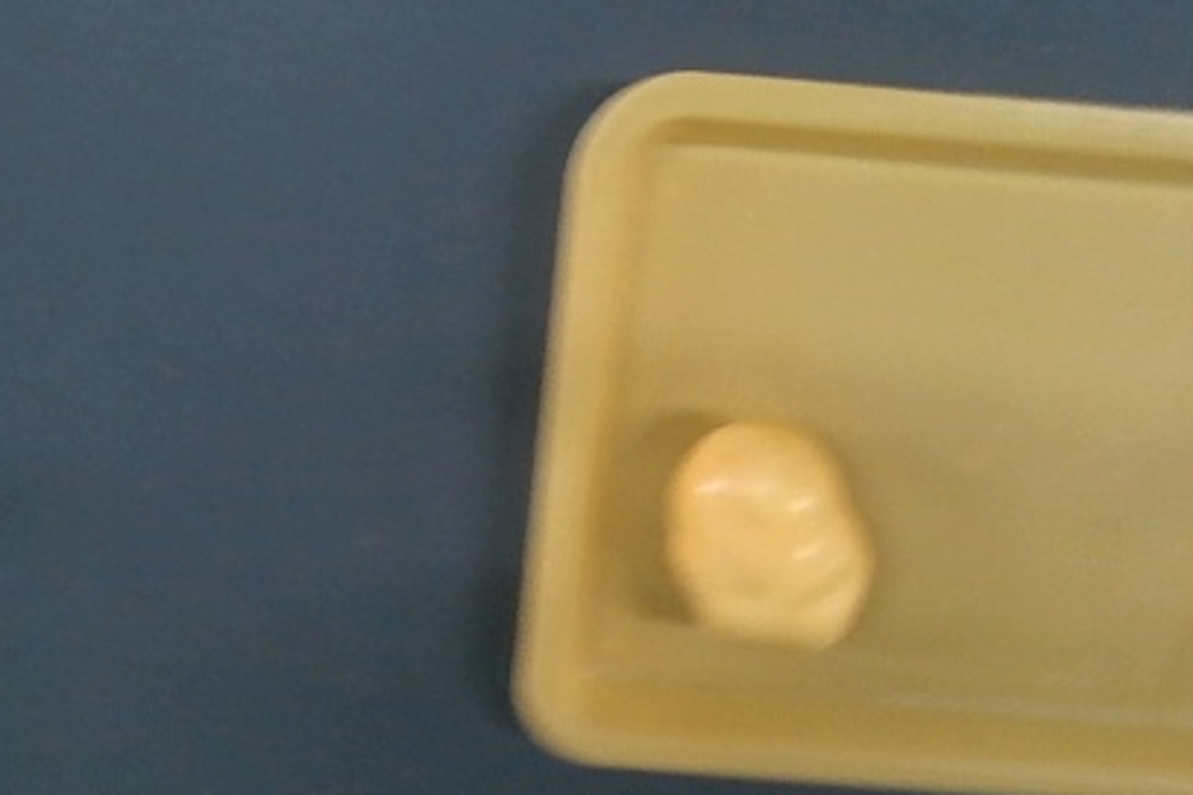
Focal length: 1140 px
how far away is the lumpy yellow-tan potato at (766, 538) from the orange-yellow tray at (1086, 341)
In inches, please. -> approx. 5.5 inches
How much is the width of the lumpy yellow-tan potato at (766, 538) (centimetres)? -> approx. 7.4 centimetres
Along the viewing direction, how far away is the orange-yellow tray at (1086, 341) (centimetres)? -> approx. 41.5 centimetres
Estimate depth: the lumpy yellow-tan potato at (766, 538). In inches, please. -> approx. 16.1 inches
